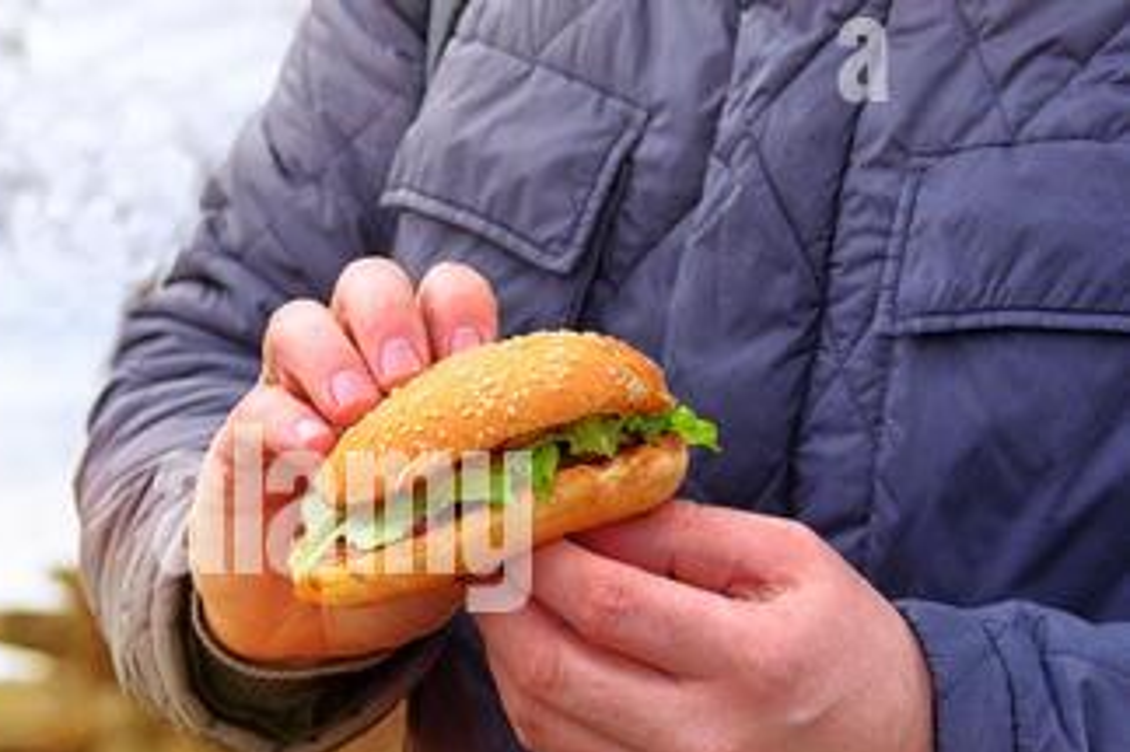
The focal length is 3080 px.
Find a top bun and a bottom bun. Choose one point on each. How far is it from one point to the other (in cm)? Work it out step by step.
Top bun: at (491, 407), depth ≈ 79.2 cm
Bottom bun: at (488, 529), depth ≈ 78.6 cm
Offset in the image plane ≈ 3.2 cm
Depth offset = 79.2 − 78.6 = 0.6 cm
Total distance = √(offset in the image plane² + depth offset²) = √(3.2² + 0.6²) = 3.3 cm
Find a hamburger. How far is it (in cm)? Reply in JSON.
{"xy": [491, 466], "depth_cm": 80.3}
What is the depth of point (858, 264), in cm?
81.0
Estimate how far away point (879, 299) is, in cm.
80.4
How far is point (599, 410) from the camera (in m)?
0.788
